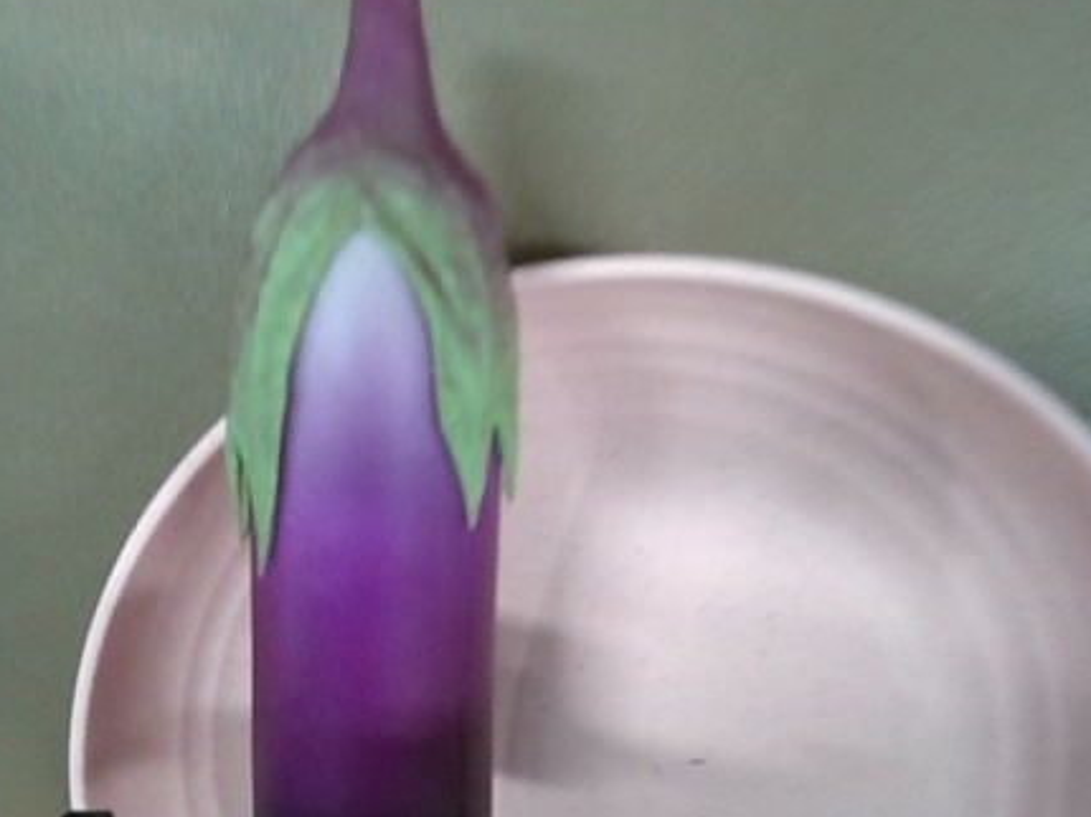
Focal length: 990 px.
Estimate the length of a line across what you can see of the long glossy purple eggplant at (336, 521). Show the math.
Real size ≈ 3.3 cm
Edges: (241, 520), (495, 523)
Apparent size = √((495 - 241)² + (523 - 520)²) = 254 px
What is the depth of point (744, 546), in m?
0.176
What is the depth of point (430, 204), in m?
0.115
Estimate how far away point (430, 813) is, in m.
0.132
